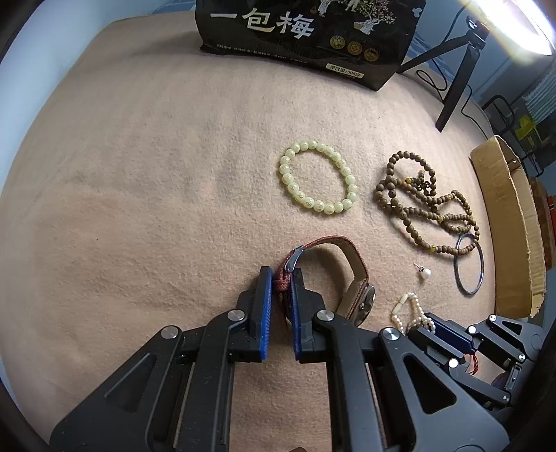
Comparing the spot at (308, 233) and the spot at (218, 305), the more distant object is the spot at (308, 233).
The estimated depth of the spot at (131, 146) from the camera is 133 millimeters.
The photo places the spot at (275, 251) at a depth of 130 millimeters.
distance from the spot at (308, 233) to the spot at (184, 260) is roughly 80 millimeters
The direct distance between the spot at (218, 305) and the spot at (107, 122) works out to 187 millimeters.
The actual distance between the spot at (225, 248) and the spot at (131, 146) is close to 112 millimeters.
Relative to the camera, the spot at (184, 260) sits at a depth of 118 millimeters.
From the viewpoint of this photo, the spot at (225, 248) is 125 millimeters away.
